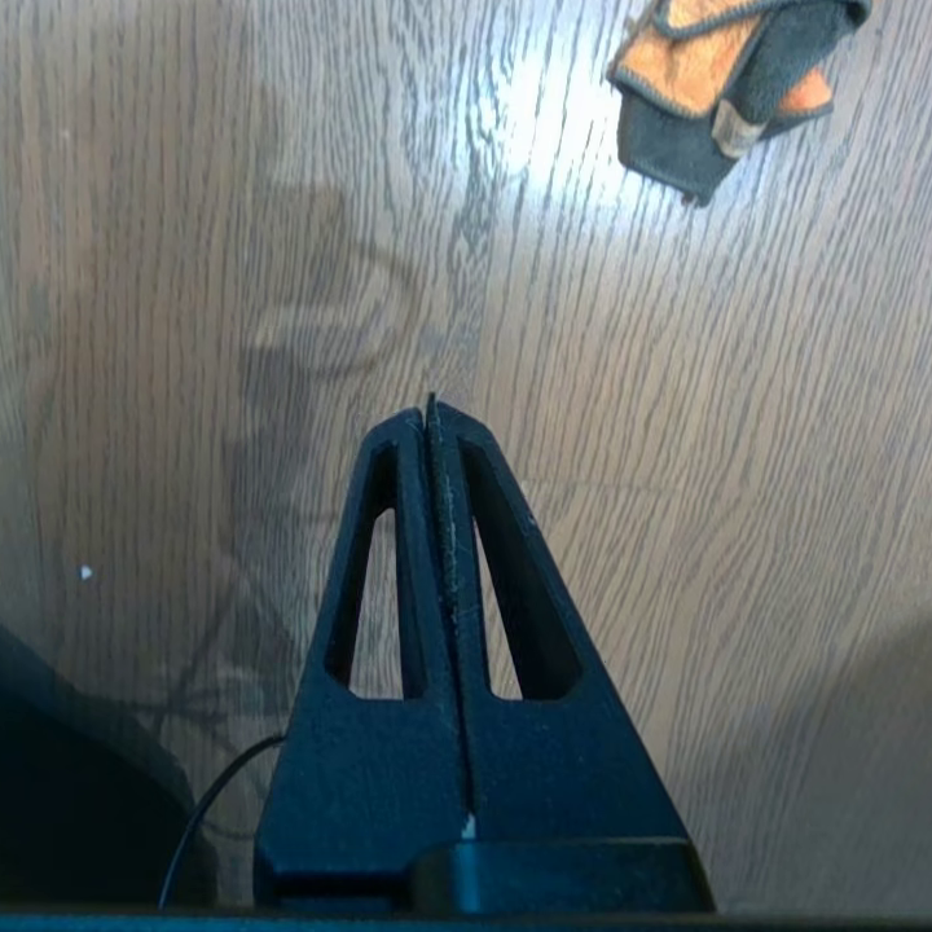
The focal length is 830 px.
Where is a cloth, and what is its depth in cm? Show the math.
Location: (715, 73)
Edge pixels: (623, 102), (831, 102)
Size in pixels = 831 - 623 = 208 px
Actual size ≈ 8.7 cm
Distance = focal length * actual size / size in pixels = 830 * 8.7 / 208 = 34.7 cm
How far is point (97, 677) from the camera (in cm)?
53.6
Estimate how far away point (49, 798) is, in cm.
43.7
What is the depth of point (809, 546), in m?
0.48
